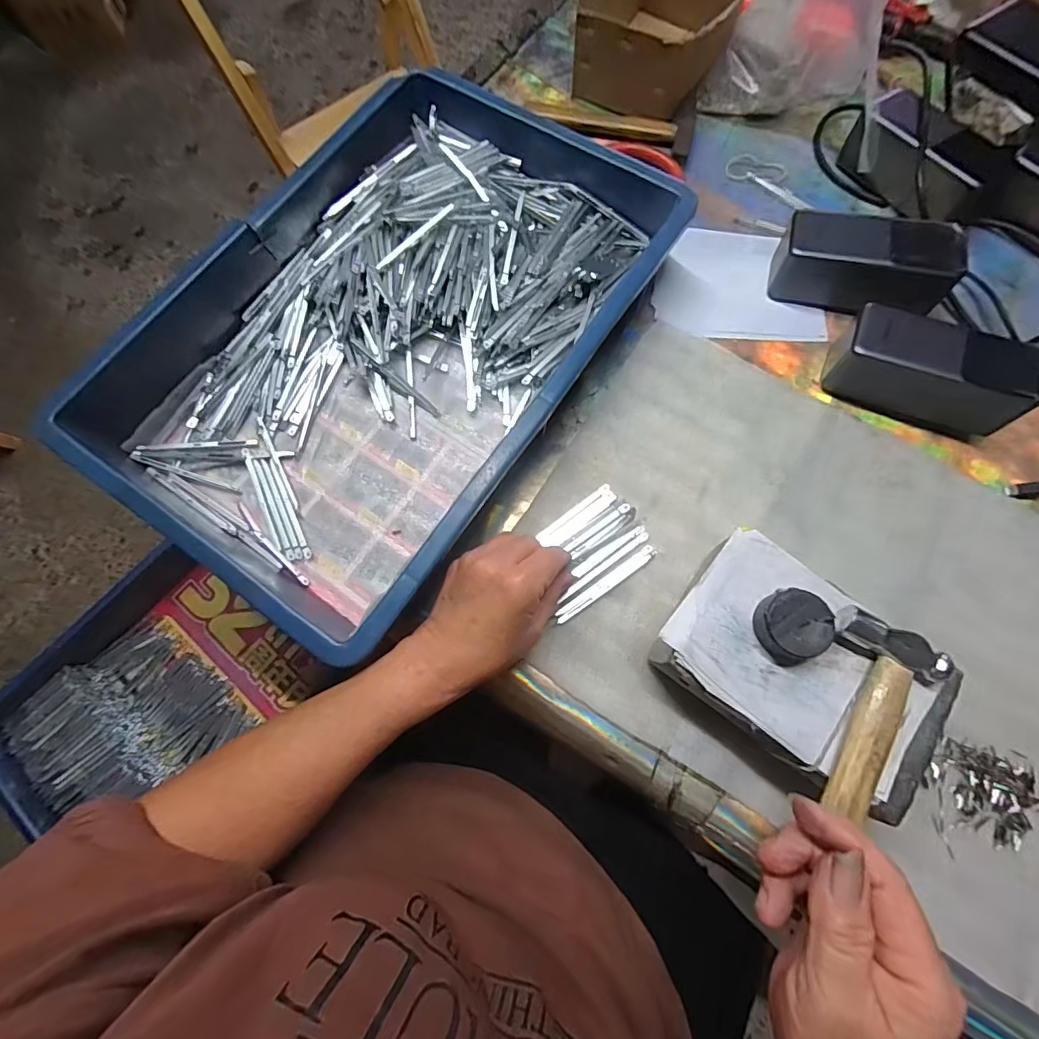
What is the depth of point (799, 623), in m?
0.283
